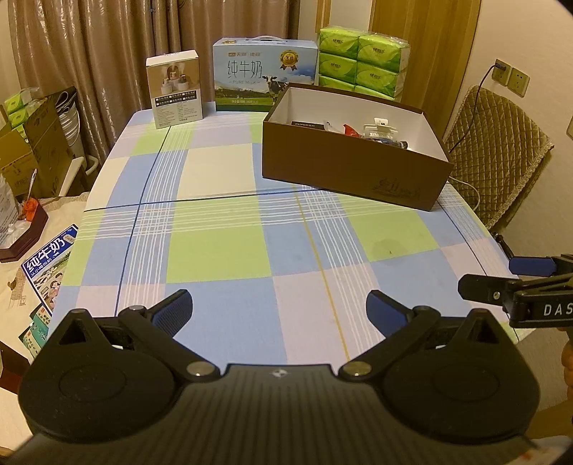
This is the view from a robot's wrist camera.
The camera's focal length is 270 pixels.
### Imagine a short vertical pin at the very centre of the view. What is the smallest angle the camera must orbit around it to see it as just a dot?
42 degrees

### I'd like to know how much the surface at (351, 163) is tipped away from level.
89 degrees

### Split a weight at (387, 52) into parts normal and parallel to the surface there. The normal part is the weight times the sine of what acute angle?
7 degrees

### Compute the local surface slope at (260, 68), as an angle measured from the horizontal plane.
90 degrees

